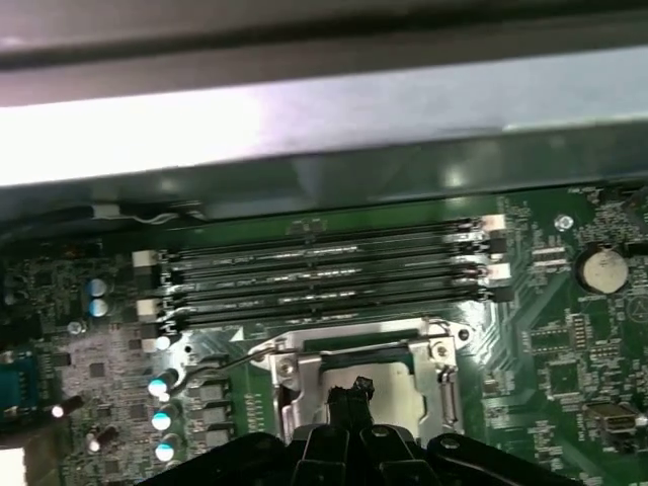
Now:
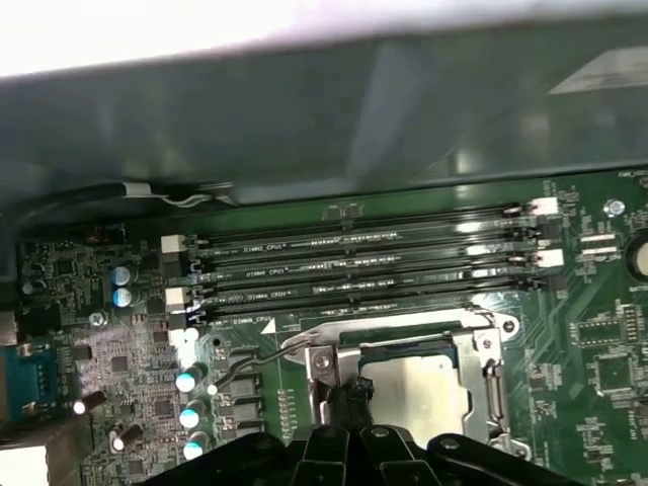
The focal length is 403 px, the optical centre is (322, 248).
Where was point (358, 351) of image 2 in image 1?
[320, 358]
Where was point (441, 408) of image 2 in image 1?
[398, 412]
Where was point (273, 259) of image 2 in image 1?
[241, 272]
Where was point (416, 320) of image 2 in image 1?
[375, 329]
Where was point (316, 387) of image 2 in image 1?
[282, 392]
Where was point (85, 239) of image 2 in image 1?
[62, 254]
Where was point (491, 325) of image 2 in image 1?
[446, 333]
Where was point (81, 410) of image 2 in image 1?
[60, 414]
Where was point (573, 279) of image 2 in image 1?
[525, 290]
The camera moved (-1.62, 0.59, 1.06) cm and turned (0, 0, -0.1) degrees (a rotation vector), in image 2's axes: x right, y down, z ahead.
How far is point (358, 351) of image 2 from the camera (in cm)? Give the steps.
Match in image 1: (320, 358)
Lens distortion: small
Without the rotation = (320, 358) rotated by (0, 0, 0.1) degrees = (320, 358)
Parallax in x = 320 − 358 = -38 px
Pixels from centre = 320 − 322 = -2 px
Depth = (focal length × move right − pixels from centre × move ahead) ÷ parallax = (403 × (-1.62) − (-2) × 1.06) ÷ (-38) = (-652.86 − (-2.12)) ÷ (-38) = -650.74 ÷ (-38) = 17.1 cm
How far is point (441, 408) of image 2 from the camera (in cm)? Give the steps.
Match in image 1: (398, 412)
Lens distortion: small
Without the rotation = (398, 412) rotated by (0, 0, 0.1) degrees = (398, 412)
Parallax in x = 398 − 441 = -43 px
Pixels from centre = 398 − 322 = 76 px
Depth = (focal length × move right − pixels from centre × move ahead) ÷ parallax = (403 × (-1.62) − 76 × 1.06) ÷ (-43) = (-652.86 − 80.56) ÷ (-43) = -733.42 ÷ (-43) = 17.1 cm
